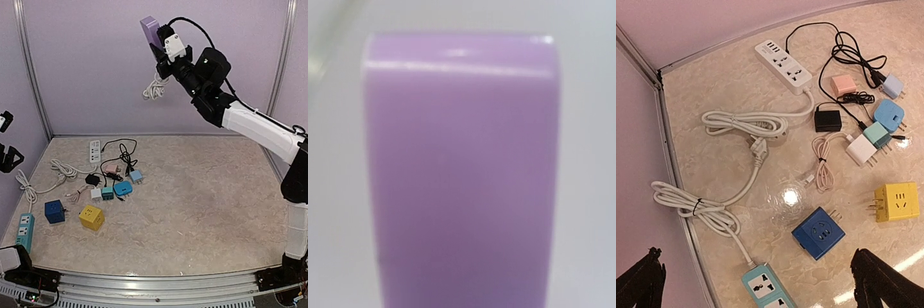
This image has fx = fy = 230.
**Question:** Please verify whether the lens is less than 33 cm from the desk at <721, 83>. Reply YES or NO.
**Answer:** NO

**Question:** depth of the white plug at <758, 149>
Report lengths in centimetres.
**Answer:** approx. 40.6 cm

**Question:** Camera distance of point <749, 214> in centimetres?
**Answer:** approx. 39.2 cm

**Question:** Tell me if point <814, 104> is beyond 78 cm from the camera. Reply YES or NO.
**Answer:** NO

